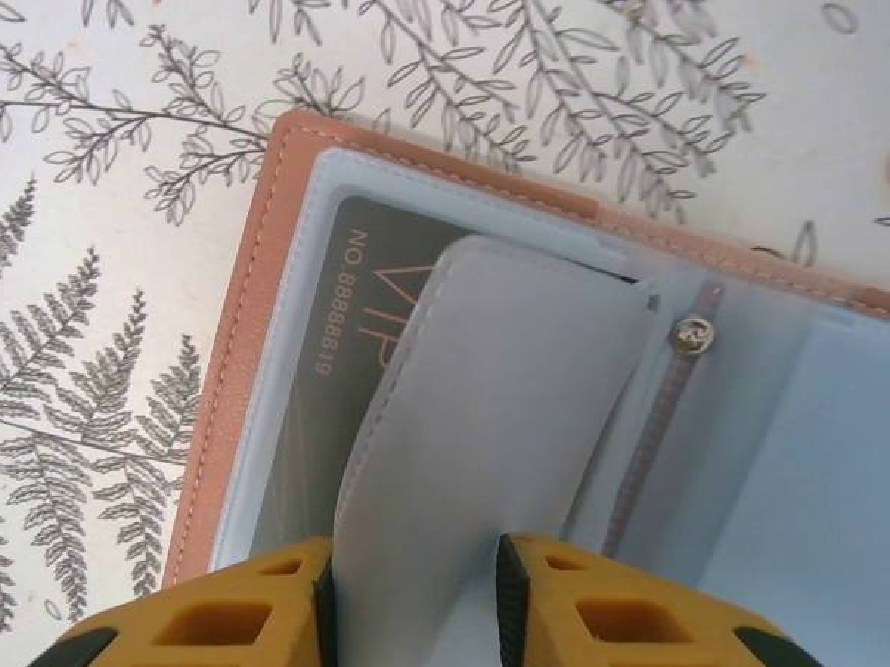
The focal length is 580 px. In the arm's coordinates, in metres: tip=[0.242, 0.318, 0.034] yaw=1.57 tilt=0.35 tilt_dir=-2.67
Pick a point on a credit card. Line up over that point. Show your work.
Credit card: pixel (315, 369)
Going straight down, the gripper lands at: (422, 564)
Error right in the image: about -0.020 m
Error up in the image: about 0.030 m
Image right, in the arm's axes = (cos(yaw), sin(yaw)) = (cos(1.57), sin(1.57)) = (0.001, 1.000)
Image up, in the arm's axes = (-sin(yaw), cos(yaw)) = (-1.000, 0.001)
Move = error right * image right + error up * image up = -0.020 * (0.001, 1.000) + 0.030 * (-1.000, 0.001) = (-0.030, -0.020) m
Target = tip + move = (0.242, 0.318) + (-0.030, -0.020) = (0.212, 0.298) m
Length of the move = sqrt((-0.030)^2 + (-0.020)^2) = 0.036 m
Already lined up (within 0.02 m)? 0.036 >= 0.02, so no
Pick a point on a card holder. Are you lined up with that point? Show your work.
Card holder: pixel (226, 384)
Going straight down, the gripper lands at: (422, 564)
Error right in the image: about -0.041 m
Error up in the image: about 0.025 m
Image right, in the arm's axes = (cos(yaw), sin(yaw)) = (cos(1.57), sin(1.57)) = (0.001, 1.000)
Image up, in the arm's axes = (-sin(yaw), cos(yaw)) = (-1.000, 0.001)
Move = error right * image right + error up * image up = -0.041 * (0.001, 1.000) + 0.025 * (-1.000, 0.001) = (-0.025, -0.041) m
Target = tip + move = (0.242, 0.318) + (-0.025, -0.041) = (0.217, 0.277) m
Length of the move = sqrt((-0.025)^2 + (-0.041)^2) = 0.048 m
Lined up (within 0.02 m)? 0.048 >= 0.02, so no
